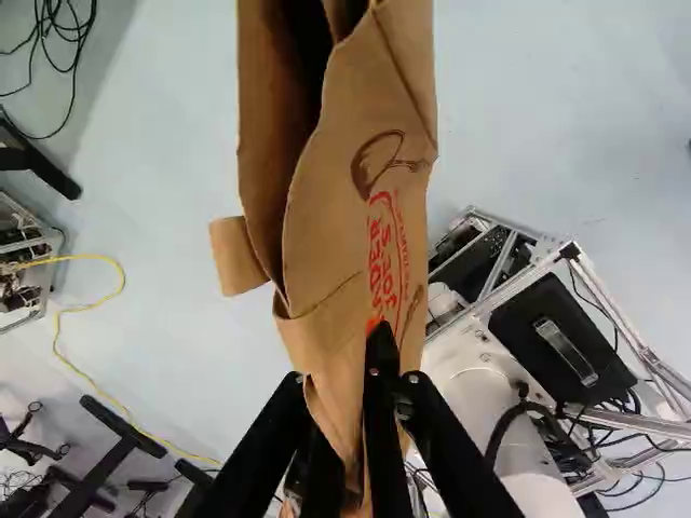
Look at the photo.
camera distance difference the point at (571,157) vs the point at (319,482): 29.4 inches.
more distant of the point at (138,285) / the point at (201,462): The point at (201,462).
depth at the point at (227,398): 53.4 inches.
